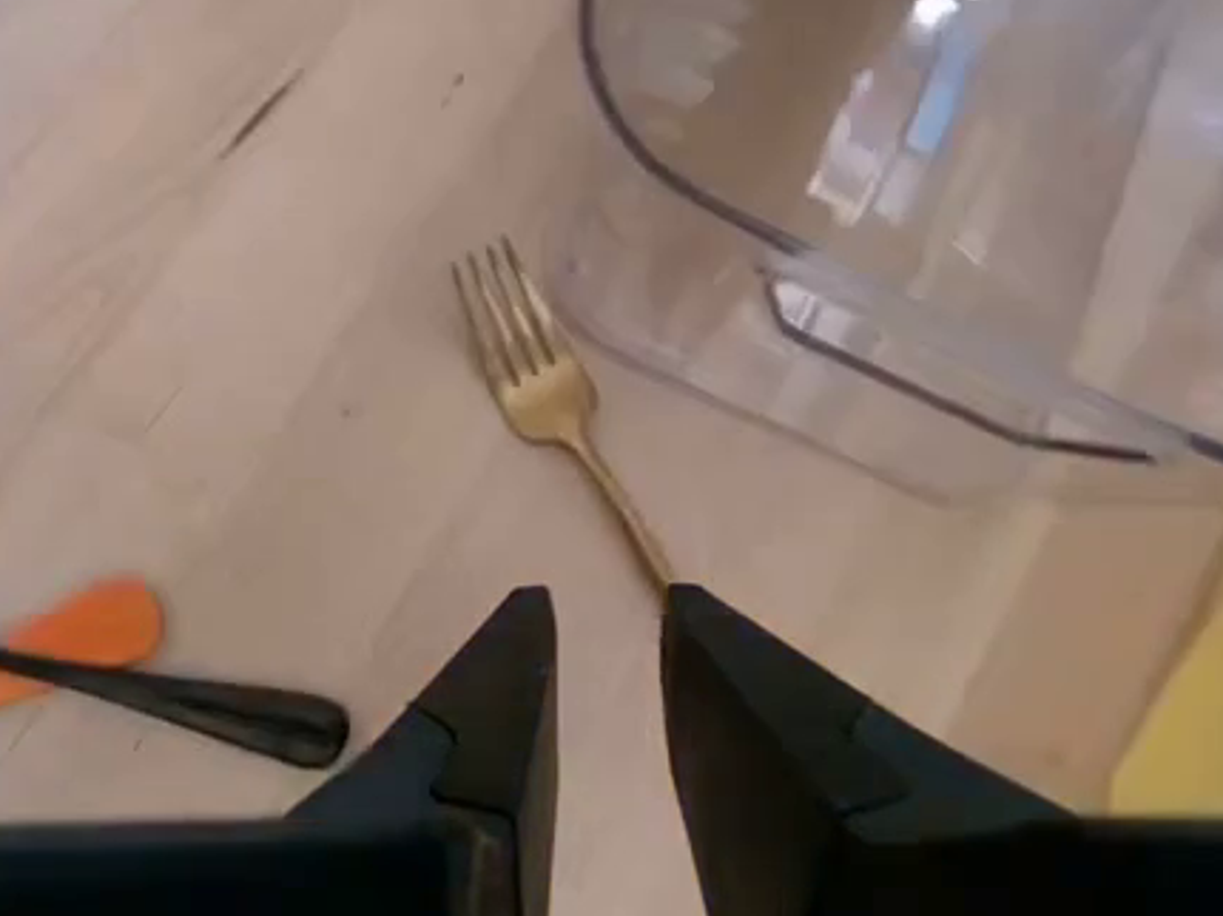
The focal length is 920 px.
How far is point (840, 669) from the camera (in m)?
0.239
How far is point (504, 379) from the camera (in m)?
0.237
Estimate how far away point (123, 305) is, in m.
0.229
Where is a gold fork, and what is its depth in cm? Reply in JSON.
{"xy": [538, 376], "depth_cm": 23.8}
